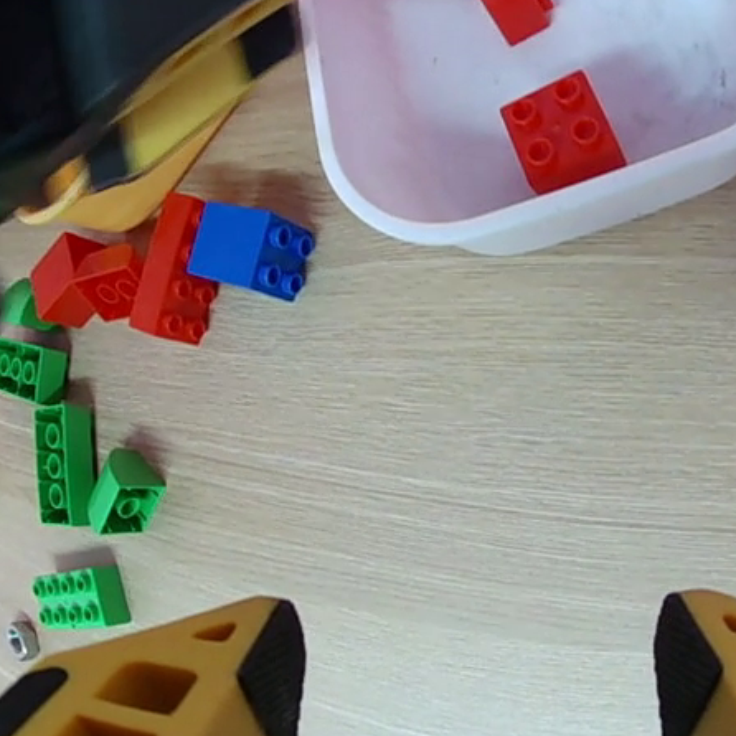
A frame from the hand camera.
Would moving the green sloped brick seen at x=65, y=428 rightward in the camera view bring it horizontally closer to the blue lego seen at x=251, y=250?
Yes
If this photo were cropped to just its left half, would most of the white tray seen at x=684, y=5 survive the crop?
No
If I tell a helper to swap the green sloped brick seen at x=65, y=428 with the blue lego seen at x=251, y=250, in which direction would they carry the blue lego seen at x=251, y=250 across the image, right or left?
Left
